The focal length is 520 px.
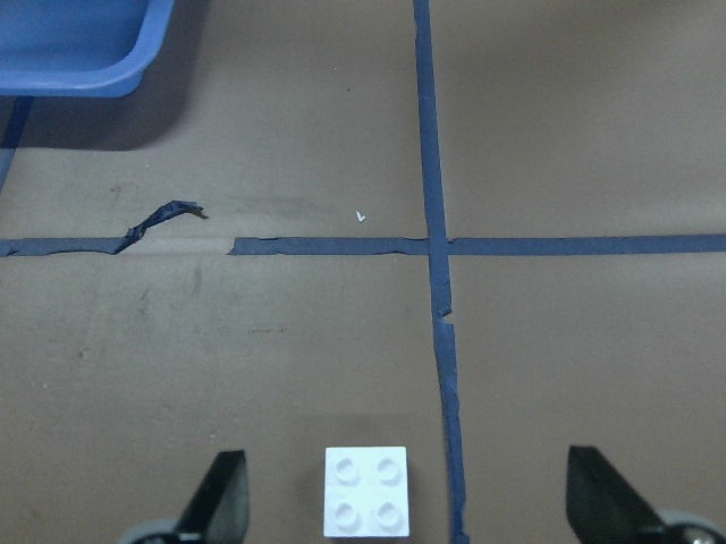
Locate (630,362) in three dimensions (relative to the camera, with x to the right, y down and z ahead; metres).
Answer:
(0.120, 0.043, 0.242)

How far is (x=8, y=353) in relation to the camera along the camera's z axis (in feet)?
0.81

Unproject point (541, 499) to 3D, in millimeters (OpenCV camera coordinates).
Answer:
(71, 96, 217)

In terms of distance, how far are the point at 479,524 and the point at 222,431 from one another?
0.377ft

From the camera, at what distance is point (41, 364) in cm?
24.4

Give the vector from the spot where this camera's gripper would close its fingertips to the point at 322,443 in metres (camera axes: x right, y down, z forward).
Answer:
(-0.031, 0.016, 0.068)

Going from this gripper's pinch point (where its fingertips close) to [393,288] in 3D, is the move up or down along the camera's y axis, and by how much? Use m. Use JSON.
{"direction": "up", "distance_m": 0.050}

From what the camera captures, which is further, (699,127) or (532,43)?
(532,43)

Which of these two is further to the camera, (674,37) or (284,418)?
(674,37)

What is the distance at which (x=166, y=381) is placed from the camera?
24.0cm

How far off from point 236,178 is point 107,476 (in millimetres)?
157

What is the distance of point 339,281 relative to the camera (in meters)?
0.26

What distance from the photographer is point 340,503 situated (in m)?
0.20

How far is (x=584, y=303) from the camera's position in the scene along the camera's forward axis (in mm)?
254

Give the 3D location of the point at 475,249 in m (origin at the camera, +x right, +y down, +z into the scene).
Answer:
(0.054, -0.010, 0.267)

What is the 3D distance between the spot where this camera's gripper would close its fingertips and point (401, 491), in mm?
48

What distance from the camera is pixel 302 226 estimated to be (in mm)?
274

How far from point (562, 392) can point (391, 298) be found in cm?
8.9

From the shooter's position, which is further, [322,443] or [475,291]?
[475,291]

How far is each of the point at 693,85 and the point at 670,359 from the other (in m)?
0.18

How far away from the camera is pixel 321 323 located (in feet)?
0.82

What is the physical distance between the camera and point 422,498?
218mm

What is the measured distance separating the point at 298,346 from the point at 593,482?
0.488ft

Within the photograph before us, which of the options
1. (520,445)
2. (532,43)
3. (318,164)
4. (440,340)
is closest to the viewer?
(520,445)

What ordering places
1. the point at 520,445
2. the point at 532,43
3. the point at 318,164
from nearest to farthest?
the point at 520,445 < the point at 318,164 < the point at 532,43

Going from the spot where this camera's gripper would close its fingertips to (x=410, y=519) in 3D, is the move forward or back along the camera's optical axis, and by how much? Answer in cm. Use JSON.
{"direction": "forward", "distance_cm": 5.5}

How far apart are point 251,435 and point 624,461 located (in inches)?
6.32
